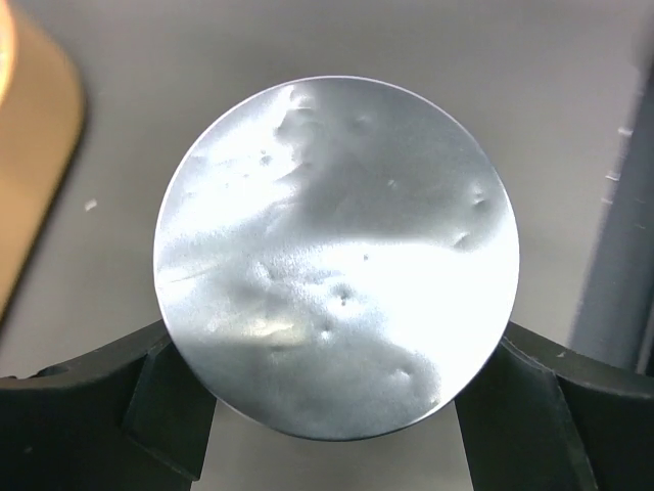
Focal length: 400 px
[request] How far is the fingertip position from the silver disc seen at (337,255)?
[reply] About 6.3 cm from the silver disc seen at (337,255).
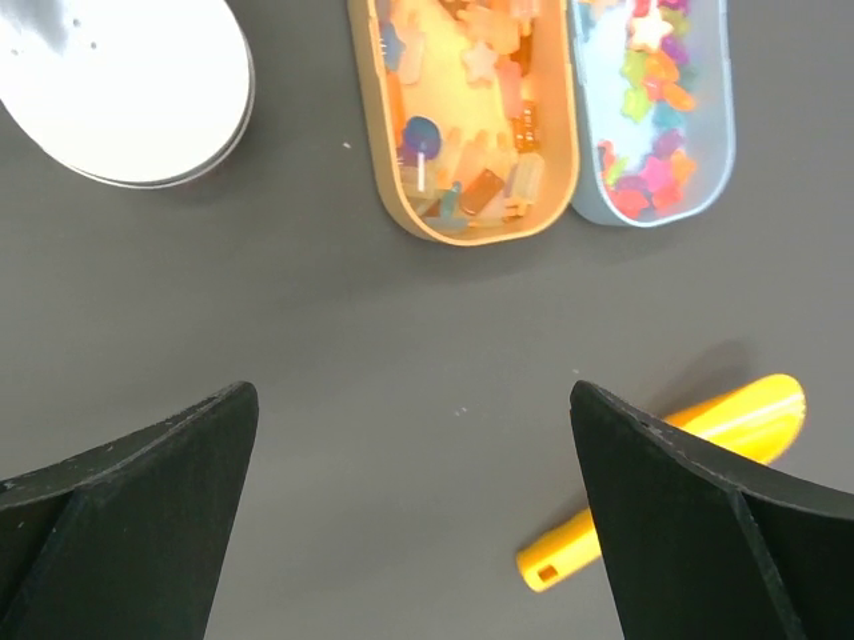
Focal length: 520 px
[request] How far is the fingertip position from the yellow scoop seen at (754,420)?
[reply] About 30.4 cm from the yellow scoop seen at (754,420).
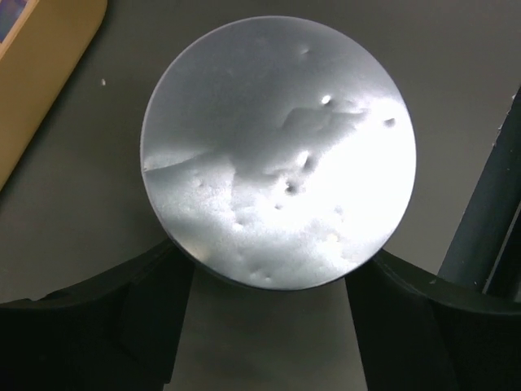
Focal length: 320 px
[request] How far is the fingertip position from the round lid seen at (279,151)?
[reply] About 6.8 cm from the round lid seen at (279,151).
